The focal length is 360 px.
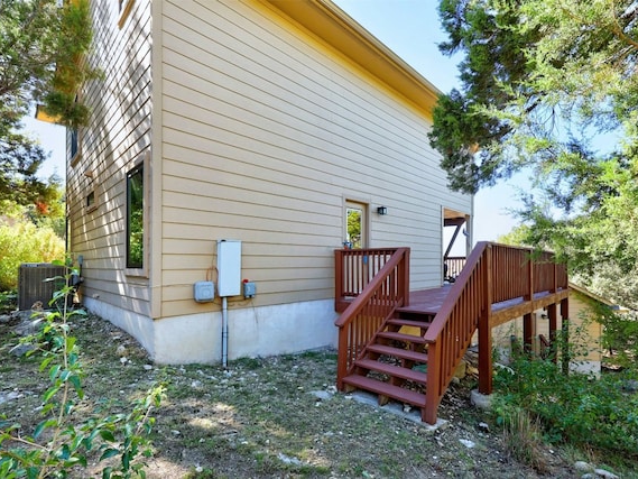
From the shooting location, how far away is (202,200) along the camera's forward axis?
4.64 metres

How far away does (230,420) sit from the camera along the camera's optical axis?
10.2 feet

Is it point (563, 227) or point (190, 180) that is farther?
point (190, 180)

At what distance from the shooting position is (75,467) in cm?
234

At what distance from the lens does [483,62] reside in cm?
474

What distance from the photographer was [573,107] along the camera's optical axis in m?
3.23

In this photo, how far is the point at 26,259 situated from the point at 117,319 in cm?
572

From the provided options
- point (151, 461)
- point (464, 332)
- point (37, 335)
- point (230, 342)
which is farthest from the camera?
point (230, 342)

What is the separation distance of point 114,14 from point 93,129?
2.06 m

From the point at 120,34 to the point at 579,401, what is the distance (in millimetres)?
7655

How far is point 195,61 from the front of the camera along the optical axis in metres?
4.67

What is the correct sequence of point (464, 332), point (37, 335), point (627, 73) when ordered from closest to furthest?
point (37, 335), point (627, 73), point (464, 332)

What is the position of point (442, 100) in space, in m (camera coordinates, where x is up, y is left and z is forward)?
(2.19, -1.95, 5.70)

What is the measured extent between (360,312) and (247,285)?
1.62 metres

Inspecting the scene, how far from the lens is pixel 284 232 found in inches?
221

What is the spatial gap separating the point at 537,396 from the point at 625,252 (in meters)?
2.31

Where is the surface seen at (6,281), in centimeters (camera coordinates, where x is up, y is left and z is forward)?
(-94, 705, 835)

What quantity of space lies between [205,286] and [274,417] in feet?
6.29

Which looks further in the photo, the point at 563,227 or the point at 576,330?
the point at 576,330

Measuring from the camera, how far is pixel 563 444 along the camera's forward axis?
365cm

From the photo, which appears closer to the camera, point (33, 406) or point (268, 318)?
point (33, 406)

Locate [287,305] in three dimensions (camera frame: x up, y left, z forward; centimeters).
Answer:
(-102, 48, 560)

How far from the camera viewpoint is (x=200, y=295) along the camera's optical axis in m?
4.47
